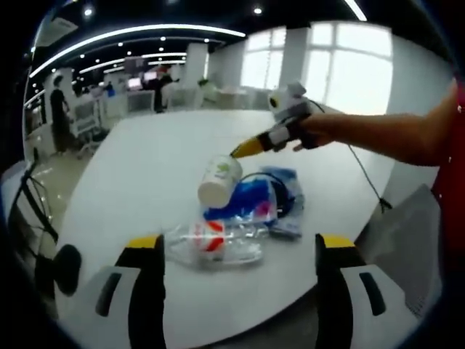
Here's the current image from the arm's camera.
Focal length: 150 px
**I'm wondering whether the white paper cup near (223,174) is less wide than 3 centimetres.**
No.

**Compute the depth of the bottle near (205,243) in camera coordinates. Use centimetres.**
Roughly 17.8 centimetres.

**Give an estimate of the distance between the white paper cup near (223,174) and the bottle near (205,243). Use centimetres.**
Roughly 11.1 centimetres.

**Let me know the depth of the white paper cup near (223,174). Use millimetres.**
Roughly 245 millimetres.

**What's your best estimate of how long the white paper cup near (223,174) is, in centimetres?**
Roughly 9.8 centimetres.

